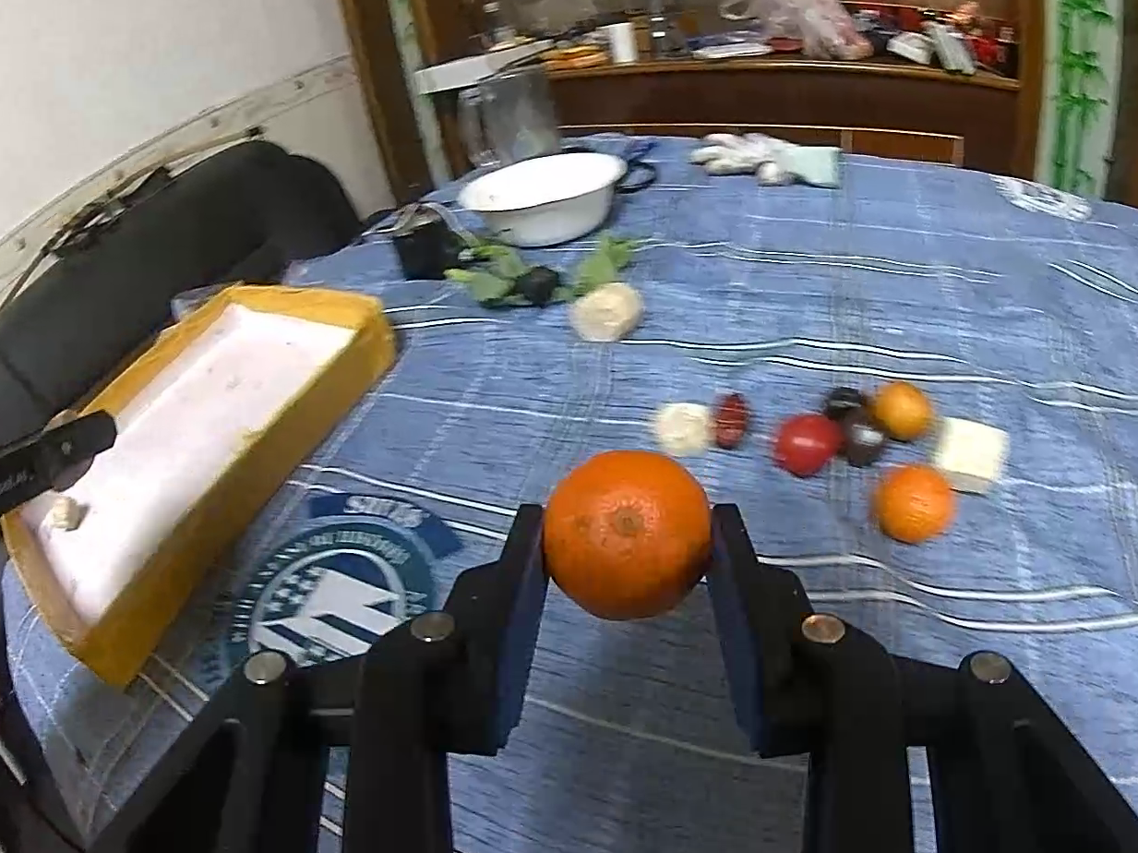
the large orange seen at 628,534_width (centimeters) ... 3
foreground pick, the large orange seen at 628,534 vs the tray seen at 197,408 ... large orange
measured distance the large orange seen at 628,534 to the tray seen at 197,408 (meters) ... 0.43
